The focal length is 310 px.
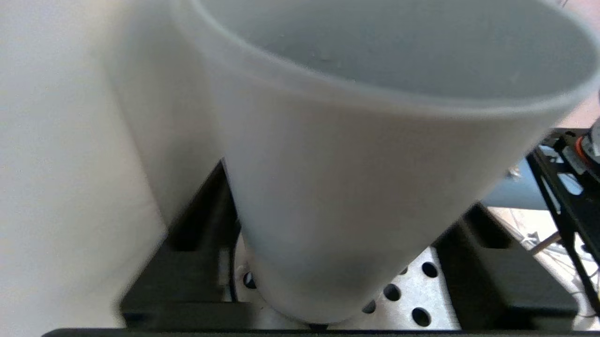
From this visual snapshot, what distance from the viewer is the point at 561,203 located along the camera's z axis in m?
0.350

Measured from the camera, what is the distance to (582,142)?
1.237ft

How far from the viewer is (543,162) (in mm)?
391

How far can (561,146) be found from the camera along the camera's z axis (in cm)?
39.8

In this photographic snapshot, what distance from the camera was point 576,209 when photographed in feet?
1.116

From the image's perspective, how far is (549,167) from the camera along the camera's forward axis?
38.2cm
